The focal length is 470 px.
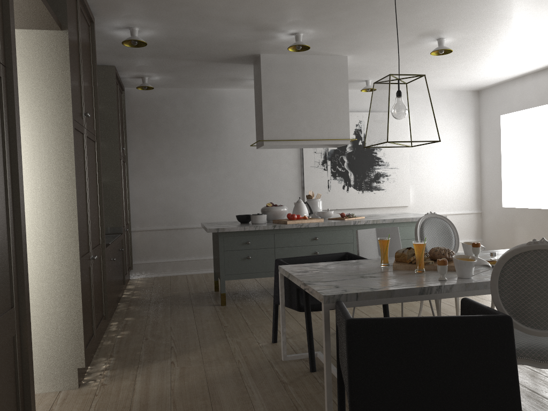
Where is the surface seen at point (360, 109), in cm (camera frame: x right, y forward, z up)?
(119, 655, 132)

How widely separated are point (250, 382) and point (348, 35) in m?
3.02

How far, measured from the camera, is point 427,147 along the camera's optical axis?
678 centimetres

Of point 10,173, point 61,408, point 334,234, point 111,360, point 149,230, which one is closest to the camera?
point 10,173

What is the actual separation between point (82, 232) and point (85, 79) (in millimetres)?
1091

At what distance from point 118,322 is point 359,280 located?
7.75 ft

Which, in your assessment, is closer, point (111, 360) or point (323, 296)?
point (323, 296)

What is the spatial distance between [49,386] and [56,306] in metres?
0.43

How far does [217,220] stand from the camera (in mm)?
6164

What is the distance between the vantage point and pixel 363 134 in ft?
21.4

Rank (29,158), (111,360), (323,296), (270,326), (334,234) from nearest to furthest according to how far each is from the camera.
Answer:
(323,296) → (29,158) → (111,360) → (270,326) → (334,234)

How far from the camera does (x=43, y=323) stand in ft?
8.34

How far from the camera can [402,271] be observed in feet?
8.36

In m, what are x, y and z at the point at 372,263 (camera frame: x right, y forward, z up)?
(0.59, 2.85, -0.35)

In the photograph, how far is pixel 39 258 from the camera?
2.53 metres

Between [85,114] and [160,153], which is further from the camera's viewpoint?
[160,153]

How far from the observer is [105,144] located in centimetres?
485

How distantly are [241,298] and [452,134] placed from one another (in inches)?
163

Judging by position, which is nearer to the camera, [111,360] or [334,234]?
[111,360]

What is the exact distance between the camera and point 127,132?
5898 mm

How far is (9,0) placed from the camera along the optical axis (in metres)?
1.58

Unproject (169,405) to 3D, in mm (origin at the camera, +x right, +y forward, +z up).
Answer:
(-516, 2340, -988)

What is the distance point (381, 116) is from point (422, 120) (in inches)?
179
